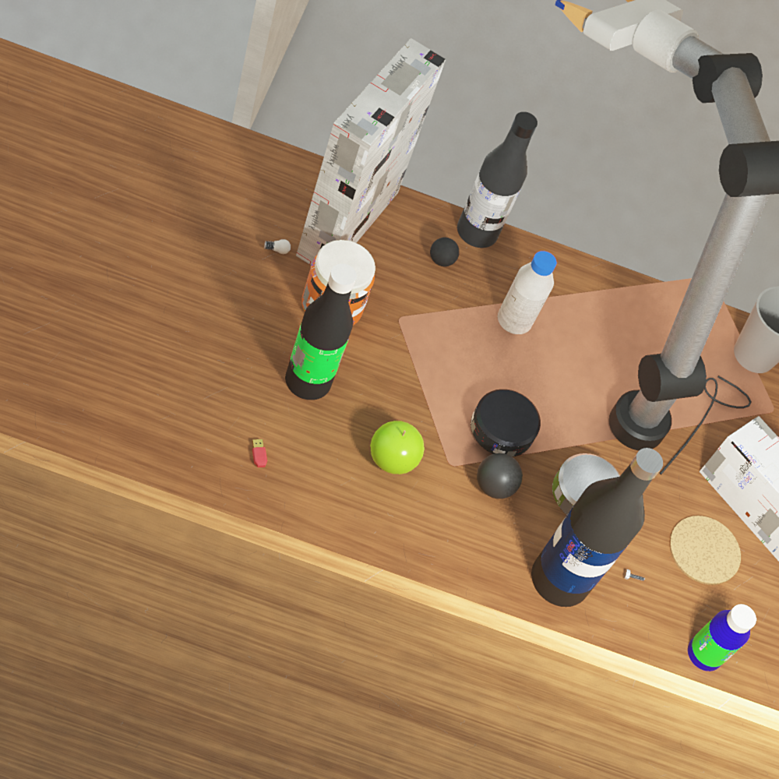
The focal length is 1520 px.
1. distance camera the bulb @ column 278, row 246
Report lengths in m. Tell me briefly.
Estimated at 2.01 m.
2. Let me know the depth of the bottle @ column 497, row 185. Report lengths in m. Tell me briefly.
Close to 2.00 m.
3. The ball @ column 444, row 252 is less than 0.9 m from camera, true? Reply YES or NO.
NO
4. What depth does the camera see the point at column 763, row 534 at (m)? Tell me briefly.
The point at column 763, row 534 sits about 1.94 m away.
